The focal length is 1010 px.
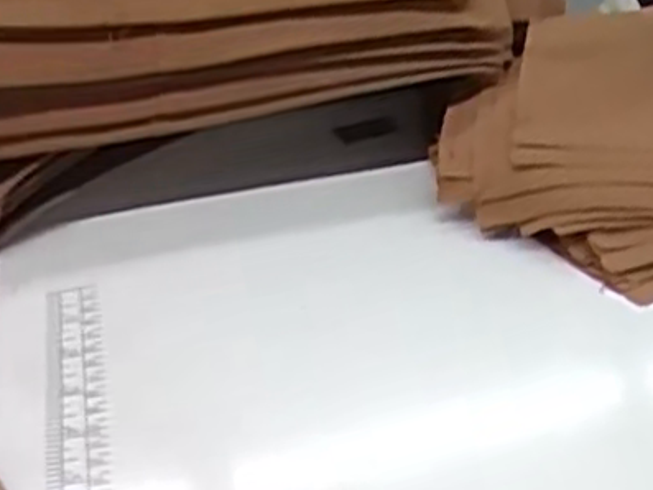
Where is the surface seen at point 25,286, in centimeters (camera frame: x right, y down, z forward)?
(-13.5, 2.0, 46.2)

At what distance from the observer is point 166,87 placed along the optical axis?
50.0 centimetres

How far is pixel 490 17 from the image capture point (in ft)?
1.730

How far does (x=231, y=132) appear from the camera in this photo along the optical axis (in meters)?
0.518

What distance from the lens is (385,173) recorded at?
532mm

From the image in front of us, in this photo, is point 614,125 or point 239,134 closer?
point 614,125

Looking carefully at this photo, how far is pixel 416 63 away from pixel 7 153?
0.202 m

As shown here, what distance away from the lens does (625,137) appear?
0.464 metres

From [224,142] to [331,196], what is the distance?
2.41 inches

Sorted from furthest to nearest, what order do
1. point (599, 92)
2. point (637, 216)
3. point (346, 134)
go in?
point (346, 134) > point (599, 92) > point (637, 216)

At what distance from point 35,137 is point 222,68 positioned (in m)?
0.094

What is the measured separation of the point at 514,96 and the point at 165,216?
18.4 centimetres

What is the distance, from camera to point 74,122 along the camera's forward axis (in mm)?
496

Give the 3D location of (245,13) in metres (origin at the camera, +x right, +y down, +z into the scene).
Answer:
(-0.038, -0.111, 0.509)

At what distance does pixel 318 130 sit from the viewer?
566 millimetres

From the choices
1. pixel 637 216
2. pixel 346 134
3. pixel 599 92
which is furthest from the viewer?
pixel 346 134

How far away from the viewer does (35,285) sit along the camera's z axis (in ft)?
1.516

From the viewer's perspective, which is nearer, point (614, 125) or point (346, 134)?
point (614, 125)

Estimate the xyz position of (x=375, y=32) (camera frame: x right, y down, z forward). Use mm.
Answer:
(25, -104, 513)

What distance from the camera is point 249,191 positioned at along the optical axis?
52.5cm

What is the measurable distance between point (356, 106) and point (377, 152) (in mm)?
44

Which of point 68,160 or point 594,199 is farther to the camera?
point 68,160

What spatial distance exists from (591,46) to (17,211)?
29.5cm
